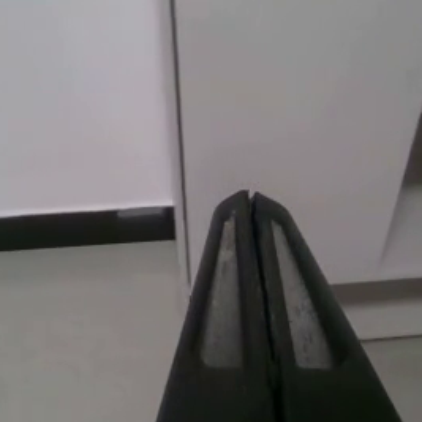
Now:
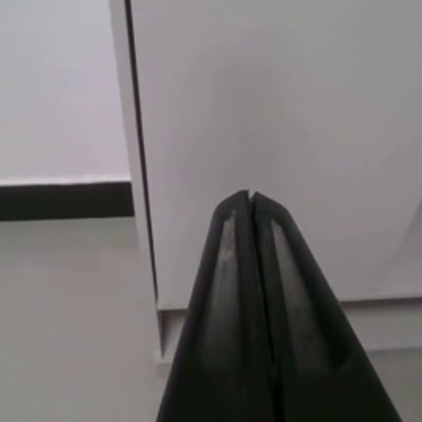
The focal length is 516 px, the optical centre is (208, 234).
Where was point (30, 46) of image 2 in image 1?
[80, 91]
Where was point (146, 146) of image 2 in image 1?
[189, 137]
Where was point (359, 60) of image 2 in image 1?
[343, 64]
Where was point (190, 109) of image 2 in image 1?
[222, 106]
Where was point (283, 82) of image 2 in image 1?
[289, 83]
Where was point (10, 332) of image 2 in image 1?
[59, 335]
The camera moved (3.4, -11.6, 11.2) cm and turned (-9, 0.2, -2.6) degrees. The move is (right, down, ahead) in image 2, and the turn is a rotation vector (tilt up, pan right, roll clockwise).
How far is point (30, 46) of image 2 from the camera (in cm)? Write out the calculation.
Match in image 1: (80, 91)
Lens distortion: small
Without the rotation = (80, 91) rotated by (9, -0.2, 2.6) degrees = (79, -7)
Shift in y = -7 - 46 = -53 px
Pixels from centre = -7 - 234 = -241 px
Depth = (focal length * move down - pixels from centre * move ahead) / shift = (516 * (-11.6) - (-241) * 11.2) / (-53) = (-5985.6 - (-2699.2)) / (-53) = -3286.4 / (-53) = 62.0 cm
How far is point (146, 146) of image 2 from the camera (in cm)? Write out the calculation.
Match in image 1: (189, 137)
Lens distortion: small
Without the rotation = (189, 137) rotated by (9, -0.2, 2.6) degrees = (193, 49)
Shift in y = 49 - 146 = -97 px
Pixels from centre = 49 - 234 = -185 px
Depth = (focal length * move down - pixels from centre * move ahead) / shift = (516 * (-11.6) - (-185) * 11.2) / (-97) = (-5985.6 - (-2072)) / (-97) = -3913.6 / (-97) = 40.3 cm
